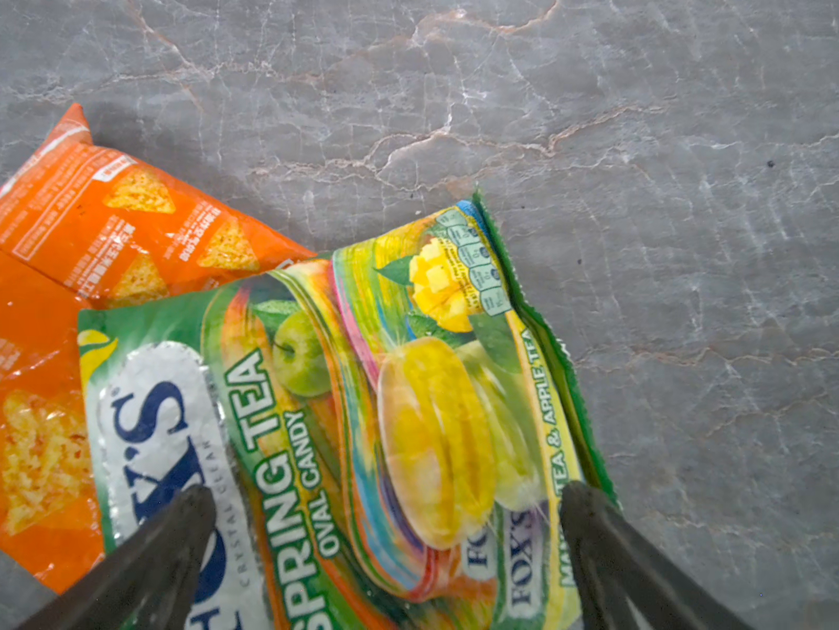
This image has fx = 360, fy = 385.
### To make more packing room between the gripper and the orange packet at column 30, row 305, which direction should the orange packet at column 30, row 305 be pushed, as seen from the camera, right or left?
left

### If you read the image row by row starting at the bottom edge, which of the orange packet at column 30, row 305 or the green packet at column 357, row 409 comes up first?
the green packet

### If the photo were rotated 360 degrees, which side would the orange packet at column 30, row 305 end up on, left or right?
left

